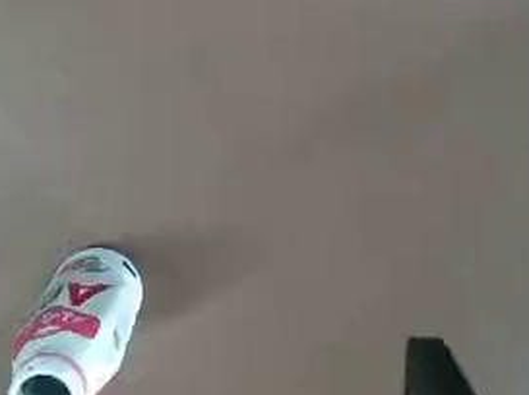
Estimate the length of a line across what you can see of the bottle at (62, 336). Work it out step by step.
Physical size ≈ 6.1 cm
Edge pixels: (30, 318), (119, 368)
Size in pixels = √((119 − 30)² + (368 − 318)²) = 102 px
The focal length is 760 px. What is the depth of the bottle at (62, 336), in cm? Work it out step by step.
Depth = focal length × physical size ÷ size in pixels = 760 × 6.1 ÷ 102 = 45.5 cm
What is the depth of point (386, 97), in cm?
57.3
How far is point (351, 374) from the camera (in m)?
0.584
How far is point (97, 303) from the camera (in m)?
0.464
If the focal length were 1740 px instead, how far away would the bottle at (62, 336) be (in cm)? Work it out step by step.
Depth = focal length × physical size ÷ size in pixels = 1740 × 6.1 ÷ 102 = 104.1 cm
